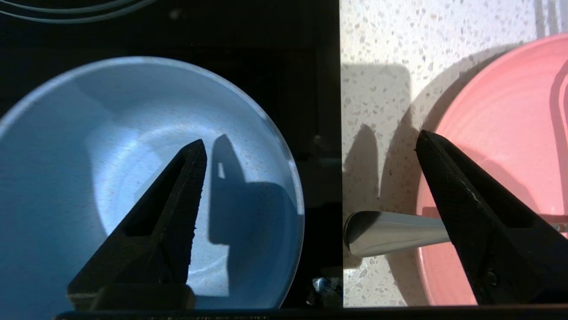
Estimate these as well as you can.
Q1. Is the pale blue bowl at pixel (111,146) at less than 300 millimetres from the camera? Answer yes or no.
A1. Yes.

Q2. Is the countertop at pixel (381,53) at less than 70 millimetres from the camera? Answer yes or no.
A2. No.

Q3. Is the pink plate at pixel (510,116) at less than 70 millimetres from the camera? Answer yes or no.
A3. No.

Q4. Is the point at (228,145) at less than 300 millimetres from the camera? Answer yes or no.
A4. Yes.

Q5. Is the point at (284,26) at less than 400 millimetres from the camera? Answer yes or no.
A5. Yes.

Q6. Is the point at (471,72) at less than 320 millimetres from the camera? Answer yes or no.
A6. Yes.

